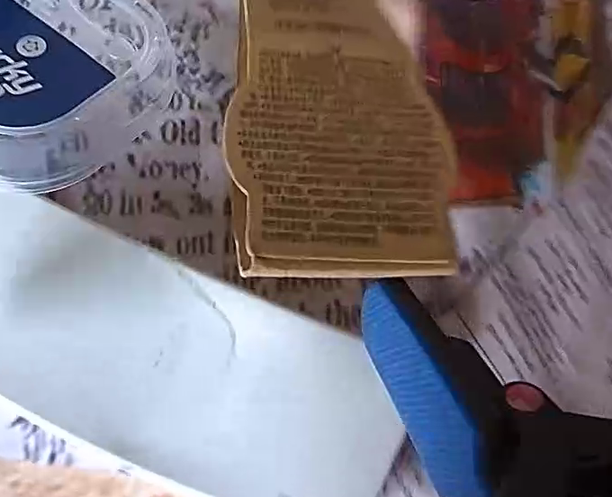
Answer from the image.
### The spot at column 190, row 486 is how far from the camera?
Approximately 11.5 cm.

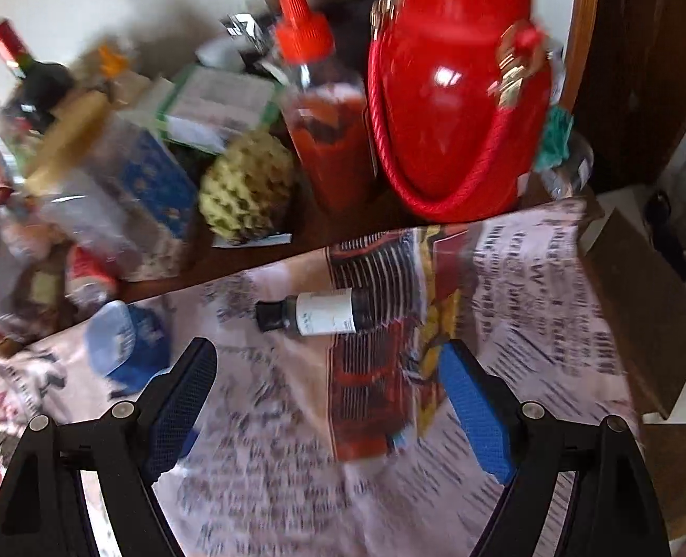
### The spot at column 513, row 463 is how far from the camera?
Approximately 6.1 cm.

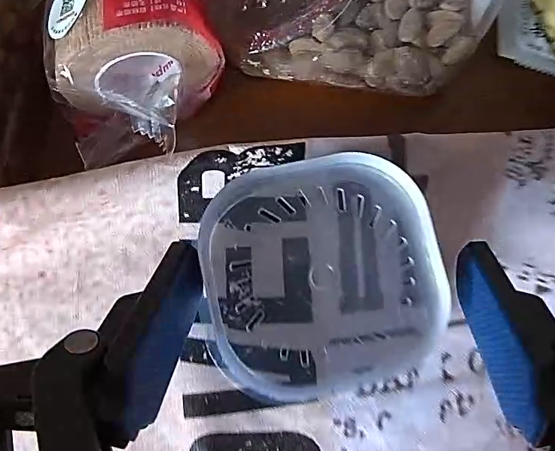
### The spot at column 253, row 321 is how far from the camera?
Approximately 12.6 cm.

